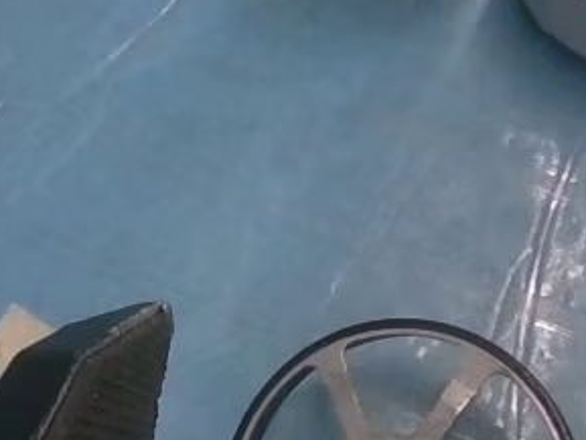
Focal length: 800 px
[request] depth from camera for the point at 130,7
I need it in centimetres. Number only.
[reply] 27.7
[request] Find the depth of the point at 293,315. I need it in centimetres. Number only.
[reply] 21.9
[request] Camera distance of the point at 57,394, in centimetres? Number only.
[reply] 7.3
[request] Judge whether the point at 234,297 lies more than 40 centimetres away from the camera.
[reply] No.
